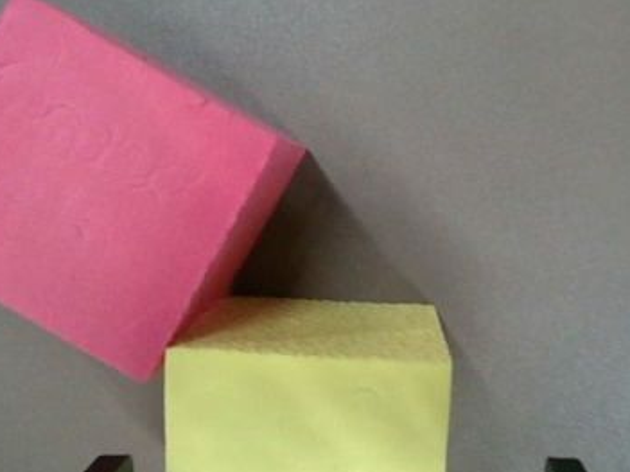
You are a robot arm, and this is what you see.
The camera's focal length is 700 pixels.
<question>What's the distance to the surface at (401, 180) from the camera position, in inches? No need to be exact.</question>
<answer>Approximately 8 inches.</answer>
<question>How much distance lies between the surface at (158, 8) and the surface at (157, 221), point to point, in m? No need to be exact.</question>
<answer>That's roughly 0.08 meters.</answer>
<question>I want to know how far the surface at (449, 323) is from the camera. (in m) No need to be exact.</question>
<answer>About 0.20 meters.</answer>
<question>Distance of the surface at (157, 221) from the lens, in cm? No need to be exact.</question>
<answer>The depth is 15 centimeters.</answer>
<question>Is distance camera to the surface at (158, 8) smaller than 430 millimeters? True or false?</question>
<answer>true</answer>
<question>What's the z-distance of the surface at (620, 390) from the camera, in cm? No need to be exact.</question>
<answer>I'd say 20 centimeters.</answer>
